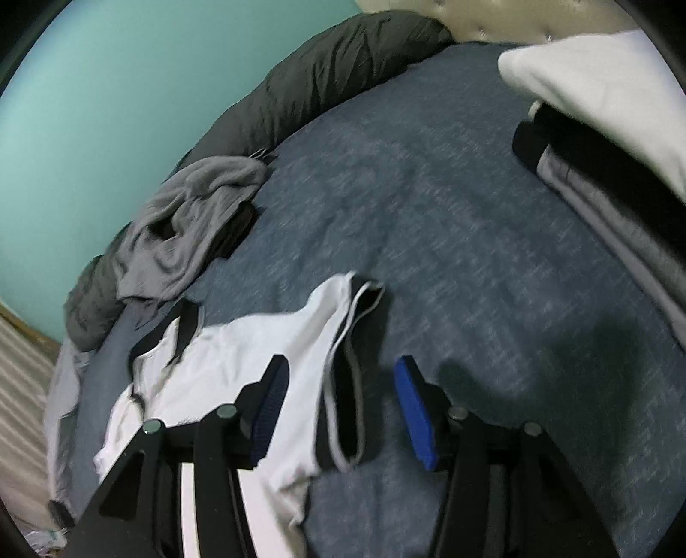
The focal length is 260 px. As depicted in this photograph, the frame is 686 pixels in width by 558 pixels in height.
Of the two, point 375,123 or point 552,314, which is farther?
point 375,123

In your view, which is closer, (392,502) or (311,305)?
(392,502)

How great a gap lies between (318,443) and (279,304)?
152mm

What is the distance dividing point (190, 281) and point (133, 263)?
0.247 m

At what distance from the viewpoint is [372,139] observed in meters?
0.355

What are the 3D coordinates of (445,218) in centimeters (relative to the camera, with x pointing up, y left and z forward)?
(6.4, -8.7, 20.4)

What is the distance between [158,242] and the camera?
0.505m

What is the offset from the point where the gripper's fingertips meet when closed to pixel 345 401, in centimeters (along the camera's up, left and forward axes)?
(-3.1, -0.1, 2.8)

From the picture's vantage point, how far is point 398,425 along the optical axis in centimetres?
14.5

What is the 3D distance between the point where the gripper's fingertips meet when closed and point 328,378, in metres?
0.028

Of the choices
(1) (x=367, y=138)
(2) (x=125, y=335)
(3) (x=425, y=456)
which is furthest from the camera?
(2) (x=125, y=335)

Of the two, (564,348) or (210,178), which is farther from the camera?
(210,178)

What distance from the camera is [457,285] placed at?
16.9 cm

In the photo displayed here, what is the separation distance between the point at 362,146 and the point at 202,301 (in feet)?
1.140

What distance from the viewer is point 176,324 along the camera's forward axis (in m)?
0.357

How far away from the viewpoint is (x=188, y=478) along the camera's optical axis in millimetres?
192

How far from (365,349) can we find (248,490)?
15.0 cm

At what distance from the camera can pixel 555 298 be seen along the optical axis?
123 mm

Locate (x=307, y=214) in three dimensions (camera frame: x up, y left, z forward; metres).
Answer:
(0.105, 0.045, 0.334)

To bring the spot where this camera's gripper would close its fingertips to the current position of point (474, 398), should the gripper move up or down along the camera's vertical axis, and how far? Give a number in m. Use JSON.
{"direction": "down", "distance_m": 0.022}

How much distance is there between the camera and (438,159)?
9.73 inches

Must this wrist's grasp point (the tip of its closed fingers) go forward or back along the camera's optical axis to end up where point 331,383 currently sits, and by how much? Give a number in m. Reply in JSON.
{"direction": "forward", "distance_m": 0.023}

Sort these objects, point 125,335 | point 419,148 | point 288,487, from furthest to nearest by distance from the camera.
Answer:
1. point 125,335
2. point 419,148
3. point 288,487

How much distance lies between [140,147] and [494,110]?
1.118 metres

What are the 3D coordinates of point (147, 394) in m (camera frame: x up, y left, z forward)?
(-0.165, 0.322, 0.327)

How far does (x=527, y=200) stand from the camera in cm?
16.5

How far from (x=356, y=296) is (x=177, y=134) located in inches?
39.53
